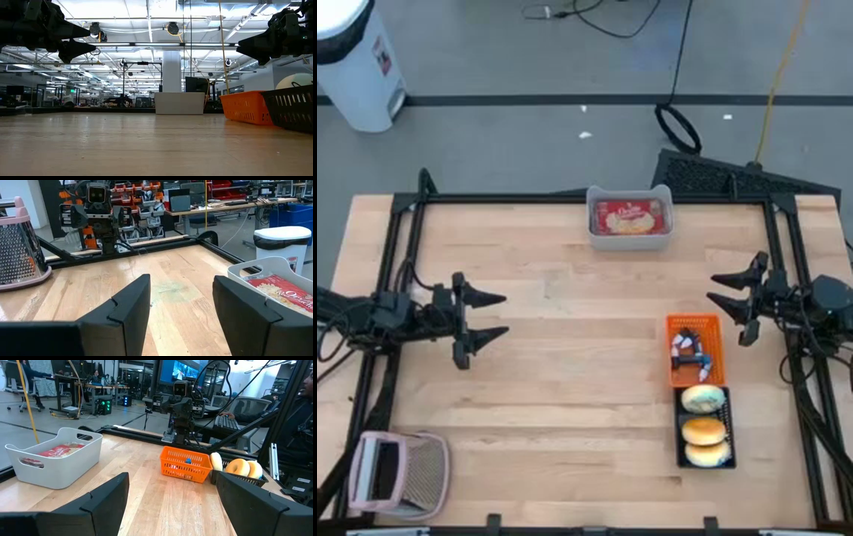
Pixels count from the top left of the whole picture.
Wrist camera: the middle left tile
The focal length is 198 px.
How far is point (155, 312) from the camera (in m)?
0.401
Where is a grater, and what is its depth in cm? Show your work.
Pixel: (9, 253)
Edges: (3, 199), (22, 287)
Span in pixels = √((22 - 3)² + (287 - 199)²) = 90 px
Physical span ≈ 24.7 cm
Distance from the camera = focal length · physical span / span in pixels = 198 · 24.7 / 90 = 54.3 cm
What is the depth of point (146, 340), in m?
0.330
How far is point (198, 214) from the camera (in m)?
2.664
